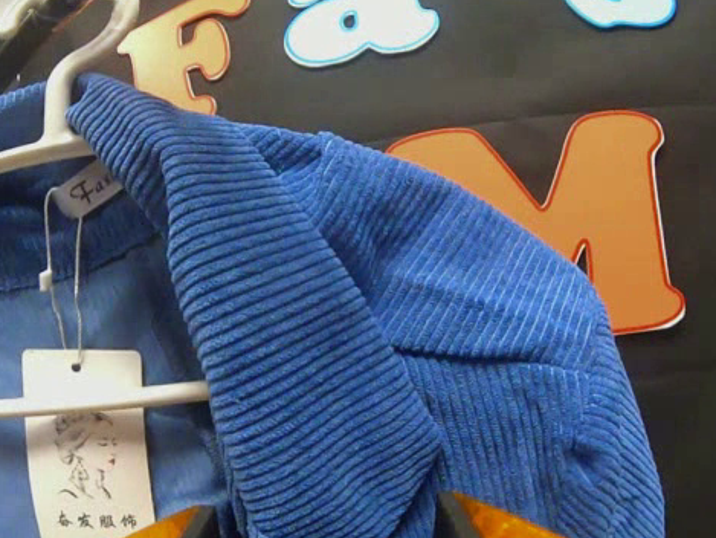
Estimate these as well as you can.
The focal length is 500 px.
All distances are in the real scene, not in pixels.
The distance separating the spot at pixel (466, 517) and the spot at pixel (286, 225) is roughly 102 millimetres.
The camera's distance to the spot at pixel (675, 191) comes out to 533 millimetres.
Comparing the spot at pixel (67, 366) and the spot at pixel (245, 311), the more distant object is the spot at pixel (67, 366).
